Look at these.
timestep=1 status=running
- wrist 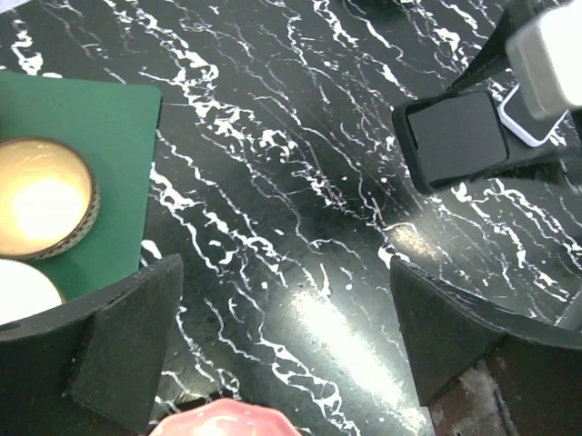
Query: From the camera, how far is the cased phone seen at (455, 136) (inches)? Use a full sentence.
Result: The distance between the lens and the cased phone seen at (455, 136) is 11.8 in.
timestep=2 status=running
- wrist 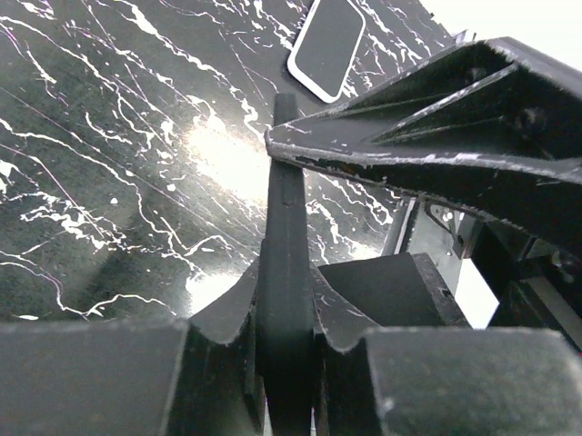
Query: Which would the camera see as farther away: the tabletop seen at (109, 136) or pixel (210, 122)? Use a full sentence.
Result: Seen from the camera, of the tabletop seen at (109, 136) and pixel (210, 122) the further one is pixel (210, 122).
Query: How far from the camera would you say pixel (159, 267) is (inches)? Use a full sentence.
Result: The distance from the camera to pixel (159, 267) comes out to 11.9 in.
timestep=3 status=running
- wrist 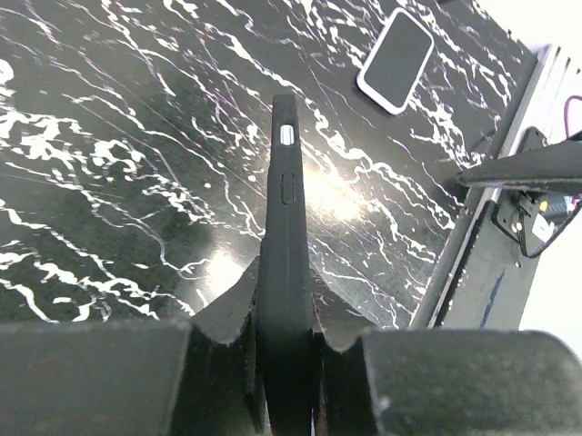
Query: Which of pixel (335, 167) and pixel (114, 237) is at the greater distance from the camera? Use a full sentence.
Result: Of pixel (335, 167) and pixel (114, 237), the camera is farther from pixel (335, 167).
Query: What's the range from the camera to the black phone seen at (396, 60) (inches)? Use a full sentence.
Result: The camera depth at the black phone seen at (396, 60) is 18.9 in.
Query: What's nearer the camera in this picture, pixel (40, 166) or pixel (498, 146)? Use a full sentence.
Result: Of the two, pixel (40, 166) and pixel (498, 146), the one nearest the camera is pixel (40, 166).
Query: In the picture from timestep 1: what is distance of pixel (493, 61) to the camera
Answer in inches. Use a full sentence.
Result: Measured from the camera, pixel (493, 61) is 9.5 in away.
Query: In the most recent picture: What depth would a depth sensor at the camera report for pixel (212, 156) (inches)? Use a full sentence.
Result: The camera sees pixel (212, 156) at a depth of 14.7 in.
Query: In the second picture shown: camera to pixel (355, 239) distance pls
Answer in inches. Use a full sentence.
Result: The camera sees pixel (355, 239) at a depth of 16.9 in.
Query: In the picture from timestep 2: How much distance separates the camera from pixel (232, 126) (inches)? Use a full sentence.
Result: From the lens, pixel (232, 126) is about 14.1 in away.
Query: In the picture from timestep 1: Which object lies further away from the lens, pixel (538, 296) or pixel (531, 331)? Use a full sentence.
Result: Comparing pixel (531, 331) and pixel (538, 296), the more distant object is pixel (538, 296).
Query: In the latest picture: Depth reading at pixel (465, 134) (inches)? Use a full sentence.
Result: Relative to the camera, pixel (465, 134) sits at a depth of 20.5 in.
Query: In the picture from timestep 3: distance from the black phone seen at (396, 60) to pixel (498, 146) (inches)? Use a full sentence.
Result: The distance from the black phone seen at (396, 60) to pixel (498, 146) is 8.5 in.
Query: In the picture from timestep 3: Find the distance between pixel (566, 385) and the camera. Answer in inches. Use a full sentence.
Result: The photo places pixel (566, 385) at a depth of 1.2 in.
